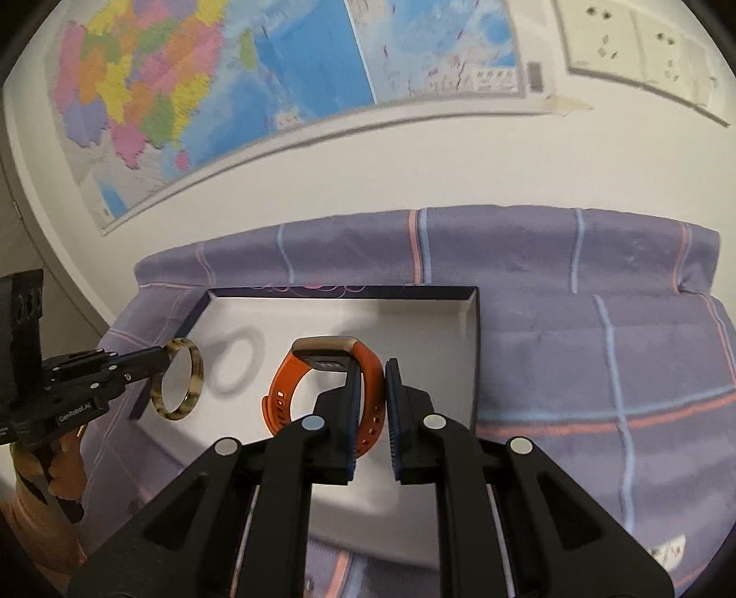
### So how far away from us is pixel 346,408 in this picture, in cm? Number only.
8.4

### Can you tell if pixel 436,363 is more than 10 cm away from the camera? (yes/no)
yes

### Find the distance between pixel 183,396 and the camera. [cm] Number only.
23.6

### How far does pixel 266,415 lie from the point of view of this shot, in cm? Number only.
13.5

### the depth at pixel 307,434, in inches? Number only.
2.7

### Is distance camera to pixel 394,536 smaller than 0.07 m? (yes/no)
no

